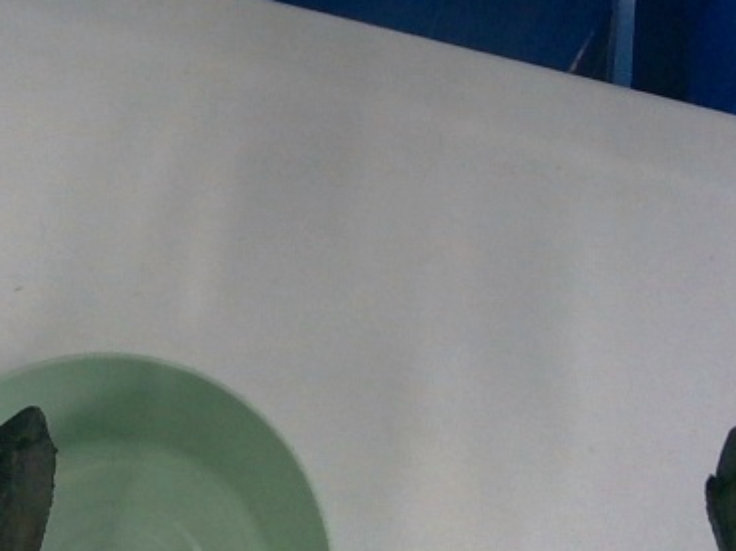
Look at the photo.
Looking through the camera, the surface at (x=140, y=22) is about 34.2 cm away.
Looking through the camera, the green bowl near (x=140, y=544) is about 23.6 cm away.
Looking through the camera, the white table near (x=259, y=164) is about 31.5 cm away.
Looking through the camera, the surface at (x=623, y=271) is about 32.3 cm away.
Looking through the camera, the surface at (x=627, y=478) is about 27.6 cm away.
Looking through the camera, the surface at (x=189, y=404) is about 22.5 cm away.
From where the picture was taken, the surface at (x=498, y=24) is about 65.7 cm away.
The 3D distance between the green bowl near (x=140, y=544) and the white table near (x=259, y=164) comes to 15.0 cm.
